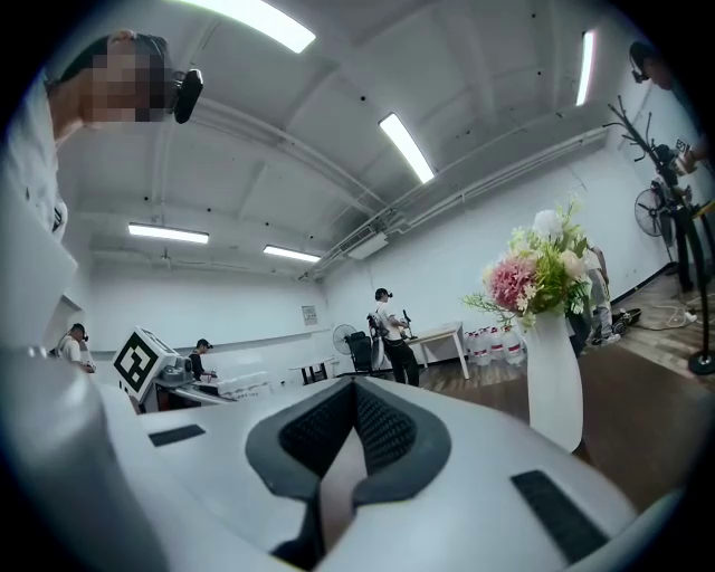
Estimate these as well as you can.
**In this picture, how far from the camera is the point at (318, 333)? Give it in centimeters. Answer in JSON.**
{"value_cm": 439.5}

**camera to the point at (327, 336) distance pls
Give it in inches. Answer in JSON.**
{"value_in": 179.8}

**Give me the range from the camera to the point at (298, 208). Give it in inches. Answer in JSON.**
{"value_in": 107.2}

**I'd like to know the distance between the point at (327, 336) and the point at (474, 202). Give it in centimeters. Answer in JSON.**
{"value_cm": 461.4}

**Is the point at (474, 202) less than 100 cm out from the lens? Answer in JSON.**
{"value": false}

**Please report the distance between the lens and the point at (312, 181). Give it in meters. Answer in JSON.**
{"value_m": 2.138}

